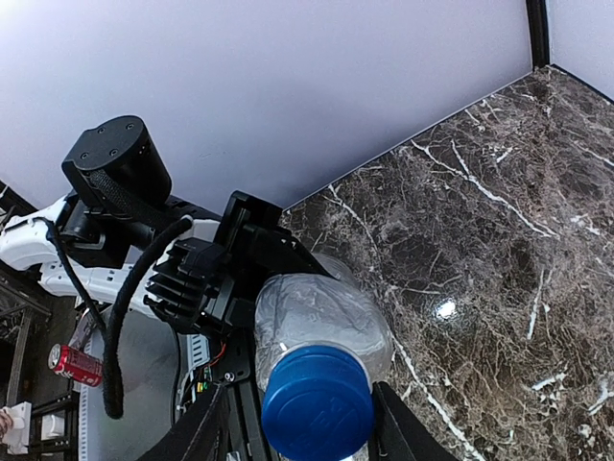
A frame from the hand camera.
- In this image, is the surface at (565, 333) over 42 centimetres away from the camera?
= No.
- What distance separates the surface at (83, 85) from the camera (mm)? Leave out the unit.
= 373
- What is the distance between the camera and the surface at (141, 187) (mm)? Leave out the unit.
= 203
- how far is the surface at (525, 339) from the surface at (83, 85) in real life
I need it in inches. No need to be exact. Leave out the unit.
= 26
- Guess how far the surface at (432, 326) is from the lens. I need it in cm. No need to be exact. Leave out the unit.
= 35
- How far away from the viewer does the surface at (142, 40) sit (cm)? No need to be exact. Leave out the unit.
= 36
